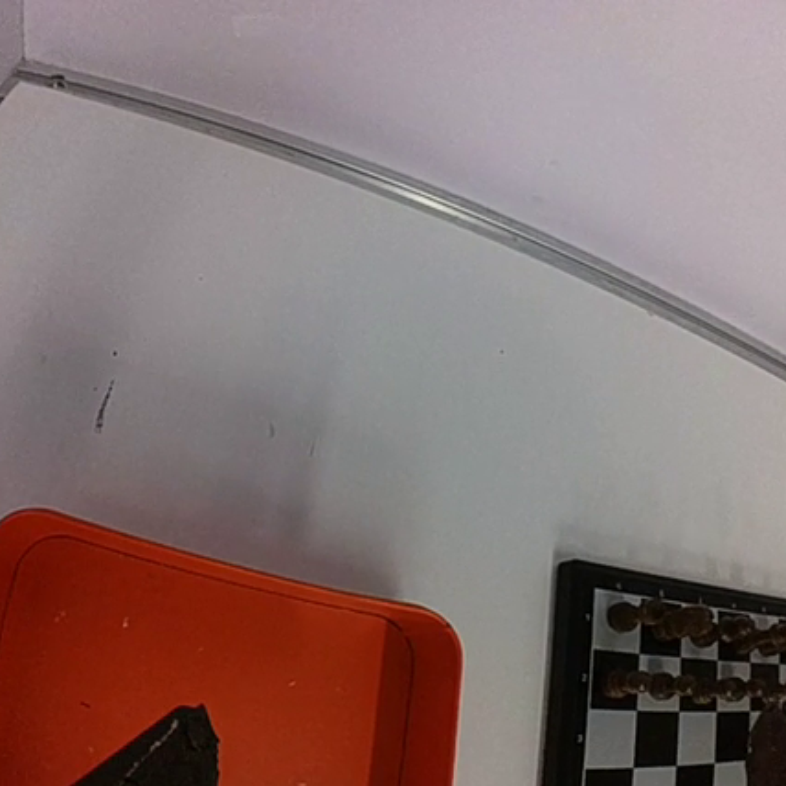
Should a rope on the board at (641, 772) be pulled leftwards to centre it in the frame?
yes
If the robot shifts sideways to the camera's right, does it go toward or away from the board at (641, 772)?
toward
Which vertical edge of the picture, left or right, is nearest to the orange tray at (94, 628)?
left
